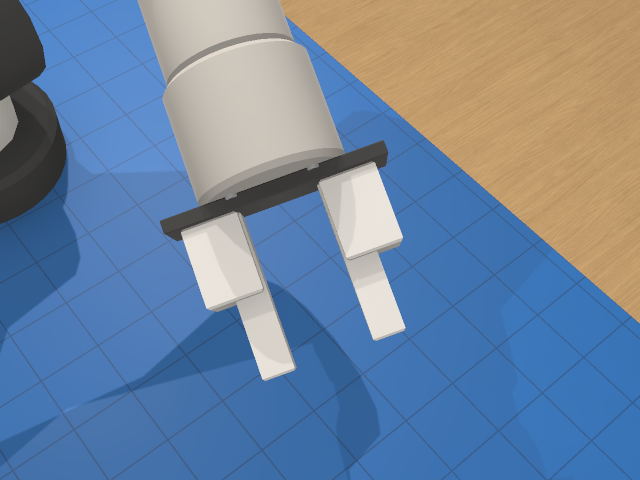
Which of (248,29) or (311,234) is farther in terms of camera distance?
(311,234)

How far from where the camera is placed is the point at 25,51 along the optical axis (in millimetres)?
443

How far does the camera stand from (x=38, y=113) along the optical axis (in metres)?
0.502

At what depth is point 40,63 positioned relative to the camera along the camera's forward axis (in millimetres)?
459

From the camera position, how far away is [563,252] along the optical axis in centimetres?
151.1

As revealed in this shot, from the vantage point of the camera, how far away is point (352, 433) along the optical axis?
43.0cm

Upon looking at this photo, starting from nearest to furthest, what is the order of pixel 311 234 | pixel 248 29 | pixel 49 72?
pixel 248 29 → pixel 311 234 → pixel 49 72

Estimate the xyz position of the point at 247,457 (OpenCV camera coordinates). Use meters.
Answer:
(-0.037, 0.111, 0.421)

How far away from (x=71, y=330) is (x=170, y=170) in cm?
12.4

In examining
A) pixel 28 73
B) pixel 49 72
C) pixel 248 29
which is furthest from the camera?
pixel 49 72

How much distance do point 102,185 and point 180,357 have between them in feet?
0.434

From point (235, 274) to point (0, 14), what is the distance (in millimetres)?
214

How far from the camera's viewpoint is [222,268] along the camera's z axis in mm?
321

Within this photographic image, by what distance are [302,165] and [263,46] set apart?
0.047 metres

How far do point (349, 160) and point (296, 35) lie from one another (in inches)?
12.01

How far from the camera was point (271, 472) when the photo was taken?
41.7cm

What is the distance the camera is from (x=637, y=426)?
438 millimetres

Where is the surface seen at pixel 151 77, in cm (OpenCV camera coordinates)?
(-11.7, -11.3, 57.2)

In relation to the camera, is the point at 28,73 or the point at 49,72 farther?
the point at 49,72

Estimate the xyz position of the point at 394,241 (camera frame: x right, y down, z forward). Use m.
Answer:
(0.029, 0.001, 0.320)

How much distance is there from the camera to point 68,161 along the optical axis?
0.527 meters

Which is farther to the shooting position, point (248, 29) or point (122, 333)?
point (122, 333)

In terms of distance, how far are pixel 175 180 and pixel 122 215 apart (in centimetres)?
4.1
